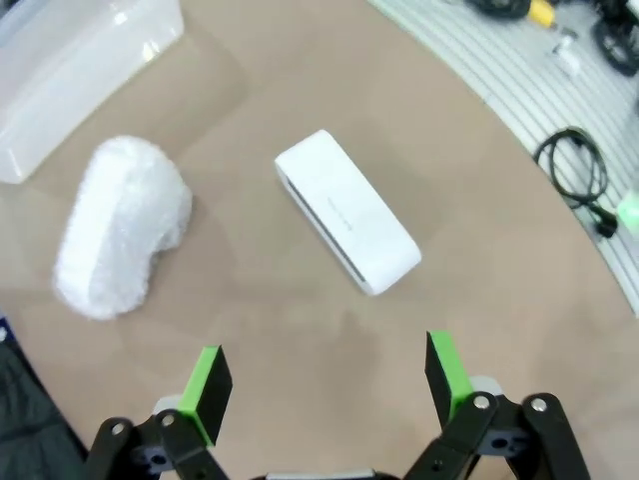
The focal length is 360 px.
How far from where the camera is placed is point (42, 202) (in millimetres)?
338

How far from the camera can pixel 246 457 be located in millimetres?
310

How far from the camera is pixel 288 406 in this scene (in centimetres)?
31.7

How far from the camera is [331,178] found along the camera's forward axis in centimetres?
27.0

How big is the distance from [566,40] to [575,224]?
388 mm

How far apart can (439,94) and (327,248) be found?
8.17 inches

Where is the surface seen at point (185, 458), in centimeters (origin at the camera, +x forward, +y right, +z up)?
(8.1, -3.7, -5.7)

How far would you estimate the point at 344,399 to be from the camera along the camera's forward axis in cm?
31.8

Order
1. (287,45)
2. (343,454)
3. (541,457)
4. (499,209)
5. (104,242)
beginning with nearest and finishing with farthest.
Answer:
1. (541,457)
2. (104,242)
3. (343,454)
4. (499,209)
5. (287,45)

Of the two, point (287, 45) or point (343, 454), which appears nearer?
point (343, 454)

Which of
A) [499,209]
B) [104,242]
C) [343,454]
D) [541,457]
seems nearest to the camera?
[541,457]

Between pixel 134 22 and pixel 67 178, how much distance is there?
190mm

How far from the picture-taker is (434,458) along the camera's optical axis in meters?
0.07

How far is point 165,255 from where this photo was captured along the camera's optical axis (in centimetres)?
33.3

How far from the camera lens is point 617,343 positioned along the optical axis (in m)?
0.32

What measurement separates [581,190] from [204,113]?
1.851 feet

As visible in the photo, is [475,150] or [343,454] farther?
[475,150]

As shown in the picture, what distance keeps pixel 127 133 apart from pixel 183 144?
7.4 centimetres

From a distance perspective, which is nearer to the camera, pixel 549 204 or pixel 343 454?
pixel 343 454

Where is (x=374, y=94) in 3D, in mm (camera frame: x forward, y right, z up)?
(356, 55, 158)

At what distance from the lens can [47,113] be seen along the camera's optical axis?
28.6 cm

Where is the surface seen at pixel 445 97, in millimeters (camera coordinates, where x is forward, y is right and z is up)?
(357, 134, 160)

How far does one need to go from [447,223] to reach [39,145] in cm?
45.7
